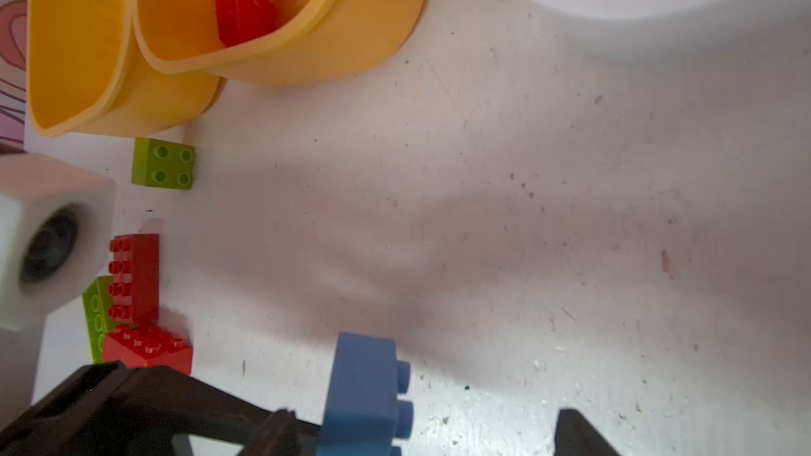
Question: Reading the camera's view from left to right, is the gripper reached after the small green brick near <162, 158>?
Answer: yes

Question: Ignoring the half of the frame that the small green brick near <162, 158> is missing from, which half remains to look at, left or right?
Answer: left

